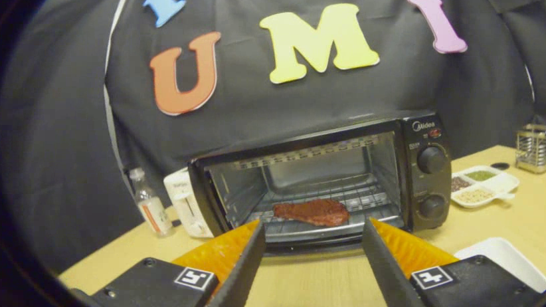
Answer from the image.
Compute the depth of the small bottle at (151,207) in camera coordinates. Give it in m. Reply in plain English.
From the viewpoint of this photo, the small bottle at (151,207) is 0.414 m away.

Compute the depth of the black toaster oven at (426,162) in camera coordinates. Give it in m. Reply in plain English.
From the viewpoint of this photo, the black toaster oven at (426,162) is 0.191 m away.

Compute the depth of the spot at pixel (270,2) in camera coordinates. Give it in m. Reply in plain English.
From the viewpoint of this photo, the spot at pixel (270,2) is 0.575 m away.

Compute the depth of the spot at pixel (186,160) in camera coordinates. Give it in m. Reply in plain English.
From the viewpoint of this photo, the spot at pixel (186,160) is 0.690 m away.

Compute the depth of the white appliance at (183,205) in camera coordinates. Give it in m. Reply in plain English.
From the viewpoint of this photo, the white appliance at (183,205) is 0.377 m away.

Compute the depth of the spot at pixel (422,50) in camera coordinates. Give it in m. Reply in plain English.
From the viewpoint of this photo, the spot at pixel (422,50) is 0.471 m away.

